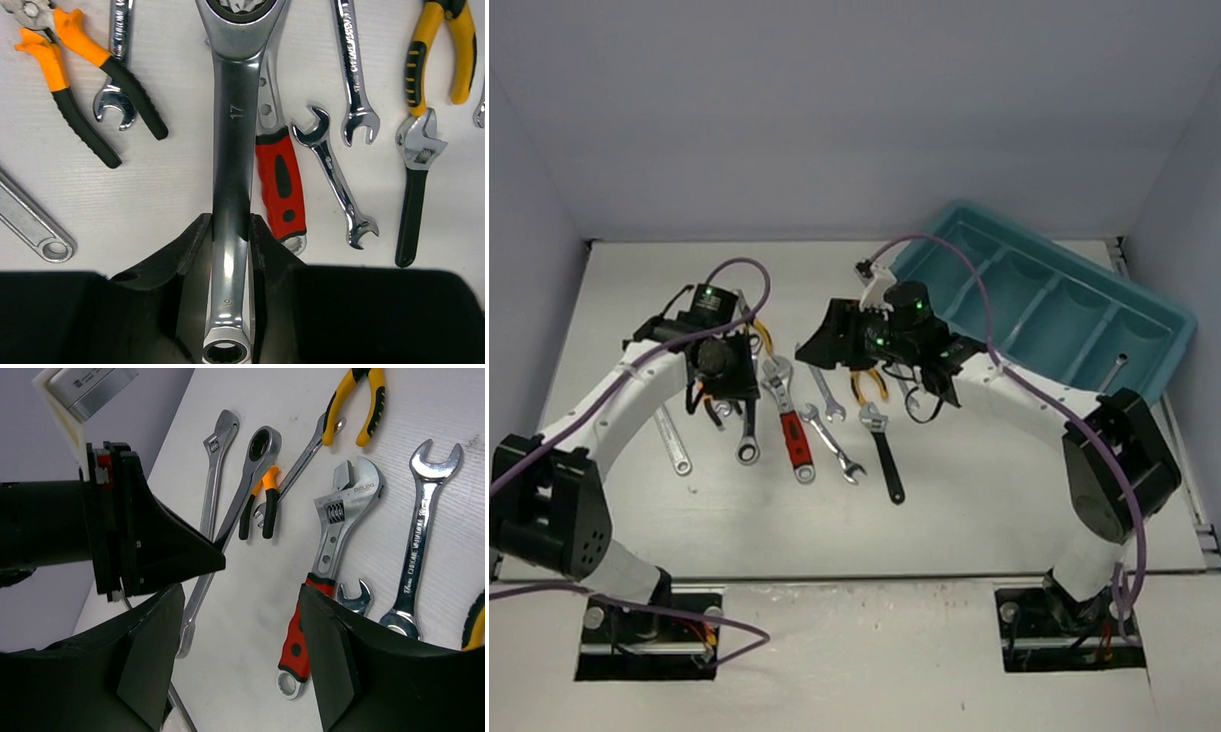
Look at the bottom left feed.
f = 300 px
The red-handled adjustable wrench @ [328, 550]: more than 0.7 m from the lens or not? no
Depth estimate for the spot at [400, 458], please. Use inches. ~10.7 in
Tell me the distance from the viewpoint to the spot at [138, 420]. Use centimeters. ~57.2 cm
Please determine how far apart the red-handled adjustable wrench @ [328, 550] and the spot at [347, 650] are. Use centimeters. ~23.1 cm
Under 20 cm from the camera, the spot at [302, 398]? no
